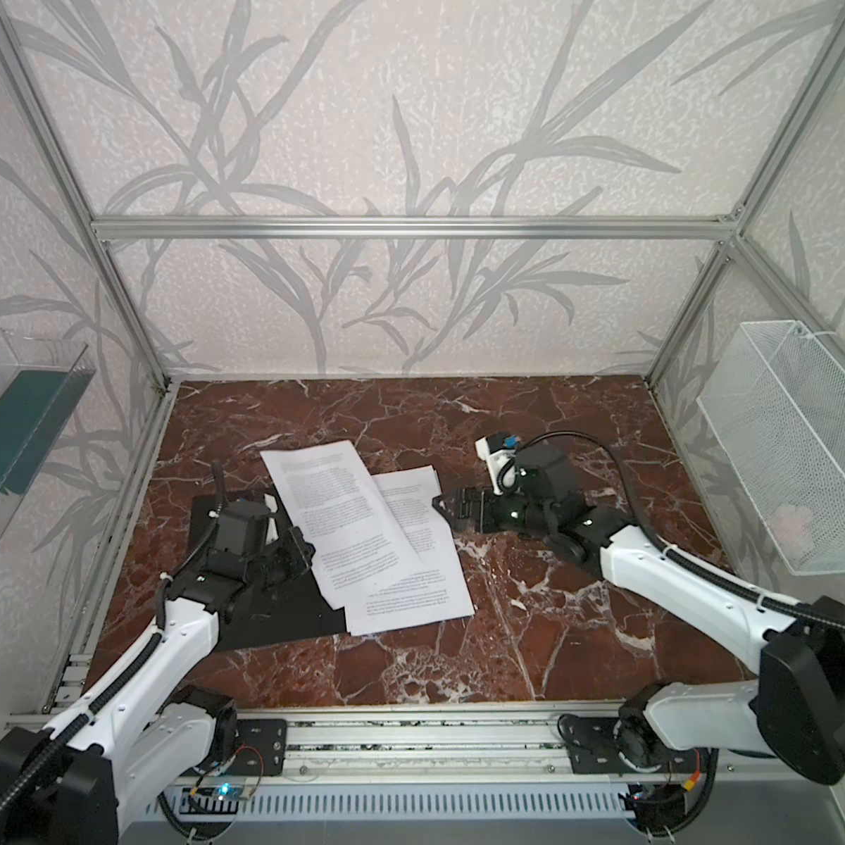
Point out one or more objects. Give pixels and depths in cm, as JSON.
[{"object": "green circuit board", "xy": [232, 792], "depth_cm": 71.8}, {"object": "aluminium cage frame", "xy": [79, 700], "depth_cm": 45.5}]
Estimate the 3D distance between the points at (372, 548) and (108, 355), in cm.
66.9
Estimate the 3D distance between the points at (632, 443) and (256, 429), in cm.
82.3
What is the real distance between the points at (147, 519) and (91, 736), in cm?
61.9
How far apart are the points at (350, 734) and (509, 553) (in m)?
0.406
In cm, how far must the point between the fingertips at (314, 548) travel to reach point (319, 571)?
3.8
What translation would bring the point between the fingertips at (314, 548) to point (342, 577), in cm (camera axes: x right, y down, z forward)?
4.6, 5.1, 0.9
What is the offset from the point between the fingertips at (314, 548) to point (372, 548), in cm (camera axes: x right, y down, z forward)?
9.4, 1.7, 6.9
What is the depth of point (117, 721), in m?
0.444
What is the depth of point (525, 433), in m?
1.142
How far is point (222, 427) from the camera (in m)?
1.149
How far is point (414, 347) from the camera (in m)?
1.217
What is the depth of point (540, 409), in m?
1.183
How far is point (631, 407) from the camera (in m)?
1.196
